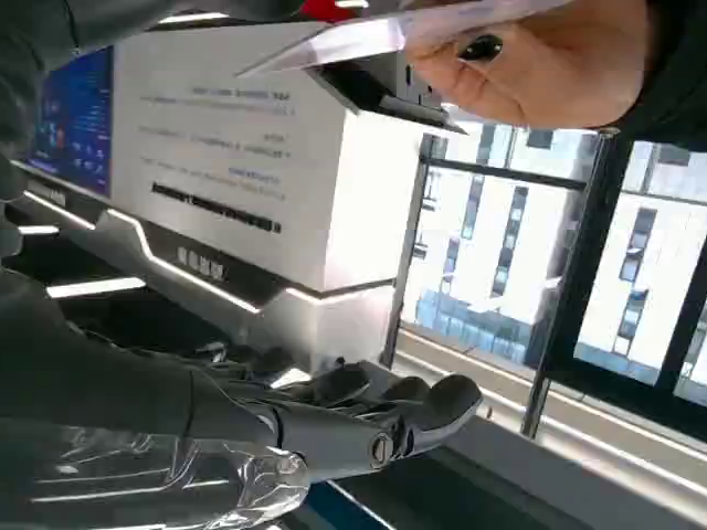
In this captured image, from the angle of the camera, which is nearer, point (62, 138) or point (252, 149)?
point (252, 149)

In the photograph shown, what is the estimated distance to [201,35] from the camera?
13.644 ft

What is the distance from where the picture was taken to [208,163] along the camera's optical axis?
13.655 feet

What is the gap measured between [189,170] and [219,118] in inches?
23.62

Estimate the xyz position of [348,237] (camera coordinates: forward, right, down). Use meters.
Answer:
(3.600, -0.039, -0.203)

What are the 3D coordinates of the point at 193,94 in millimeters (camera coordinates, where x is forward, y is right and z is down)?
(4253, -1432, -1531)

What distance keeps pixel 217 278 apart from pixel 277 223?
945 millimetres

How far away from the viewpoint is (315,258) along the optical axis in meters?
3.504

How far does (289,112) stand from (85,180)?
3.515m

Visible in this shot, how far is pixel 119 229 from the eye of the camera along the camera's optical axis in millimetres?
5237

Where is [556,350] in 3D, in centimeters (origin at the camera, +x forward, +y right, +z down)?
(337.8, 142.6, 60.4)

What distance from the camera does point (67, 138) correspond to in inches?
233.43

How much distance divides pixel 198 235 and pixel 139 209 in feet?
3.476

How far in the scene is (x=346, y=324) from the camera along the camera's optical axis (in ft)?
12.823

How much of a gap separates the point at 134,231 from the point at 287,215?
7.600ft

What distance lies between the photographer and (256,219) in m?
3.831

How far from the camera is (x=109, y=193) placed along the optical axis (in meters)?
5.321

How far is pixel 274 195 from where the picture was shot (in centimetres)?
369.1

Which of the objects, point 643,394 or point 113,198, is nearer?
point 643,394

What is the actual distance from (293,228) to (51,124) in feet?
15.334

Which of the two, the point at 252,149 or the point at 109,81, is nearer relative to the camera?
the point at 252,149
